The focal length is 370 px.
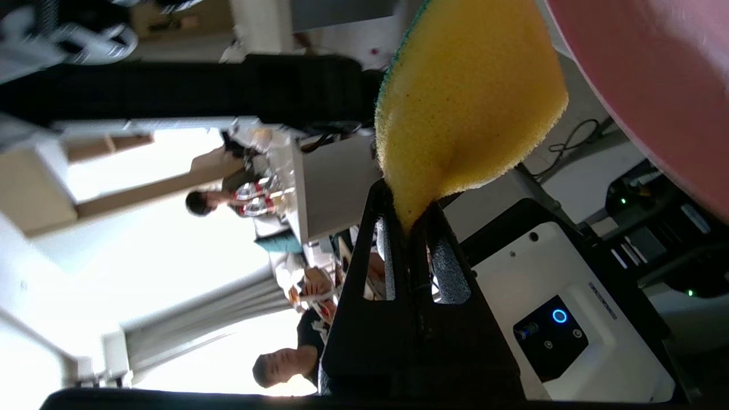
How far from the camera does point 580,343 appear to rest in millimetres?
327

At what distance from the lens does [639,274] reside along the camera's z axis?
2.458 ft

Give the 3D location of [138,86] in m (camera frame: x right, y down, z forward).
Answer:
(-0.205, -0.106, 0.326)

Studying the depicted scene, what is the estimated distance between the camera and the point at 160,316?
4264 mm

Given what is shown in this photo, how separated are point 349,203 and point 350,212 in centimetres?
5.3

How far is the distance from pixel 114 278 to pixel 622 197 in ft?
13.867

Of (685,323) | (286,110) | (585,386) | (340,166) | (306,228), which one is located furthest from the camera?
(340,166)

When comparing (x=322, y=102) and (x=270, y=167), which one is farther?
(x=270, y=167)

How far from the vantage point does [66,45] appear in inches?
7.86

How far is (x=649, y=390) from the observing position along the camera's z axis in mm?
323

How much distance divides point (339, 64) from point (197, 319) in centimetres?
465.3

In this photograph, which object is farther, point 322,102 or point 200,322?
point 200,322

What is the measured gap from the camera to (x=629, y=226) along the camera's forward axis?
0.828 m

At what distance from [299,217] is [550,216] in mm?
1248

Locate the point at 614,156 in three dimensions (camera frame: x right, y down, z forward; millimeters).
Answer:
(611, -119, 898)

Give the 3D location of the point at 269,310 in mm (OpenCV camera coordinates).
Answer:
(-1193, 1297, 4487)

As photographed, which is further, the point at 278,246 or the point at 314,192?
the point at 278,246

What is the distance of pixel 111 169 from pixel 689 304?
3866 millimetres

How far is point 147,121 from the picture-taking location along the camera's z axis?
1.078 feet

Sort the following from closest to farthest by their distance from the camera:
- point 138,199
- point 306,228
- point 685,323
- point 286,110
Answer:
point 286,110 < point 685,323 < point 306,228 < point 138,199

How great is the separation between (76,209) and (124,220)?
1.165 ft

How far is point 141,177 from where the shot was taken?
10.943ft

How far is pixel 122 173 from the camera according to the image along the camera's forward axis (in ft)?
10.687
